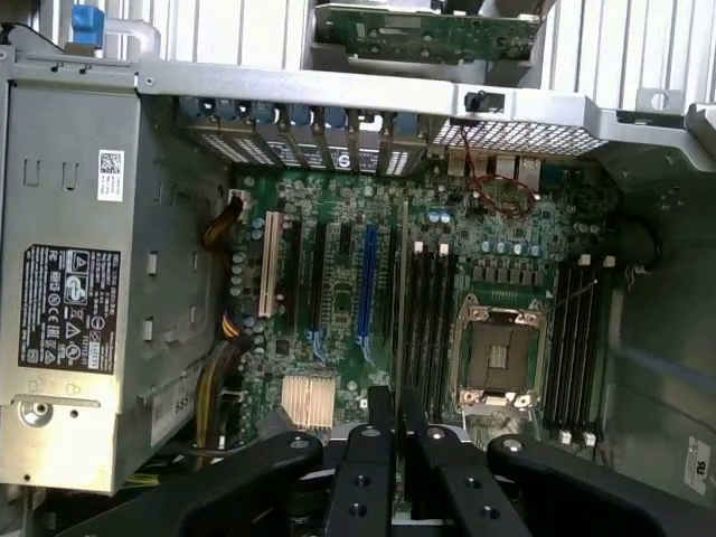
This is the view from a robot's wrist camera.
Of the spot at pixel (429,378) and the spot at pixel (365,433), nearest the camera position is the spot at pixel (365,433).
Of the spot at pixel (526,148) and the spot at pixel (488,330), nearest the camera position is the spot at pixel (526,148).
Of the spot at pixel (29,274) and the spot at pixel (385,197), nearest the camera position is the spot at pixel (29,274).
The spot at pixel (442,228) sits 0.369 m from the camera.
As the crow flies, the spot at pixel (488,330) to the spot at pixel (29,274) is 0.320 m.
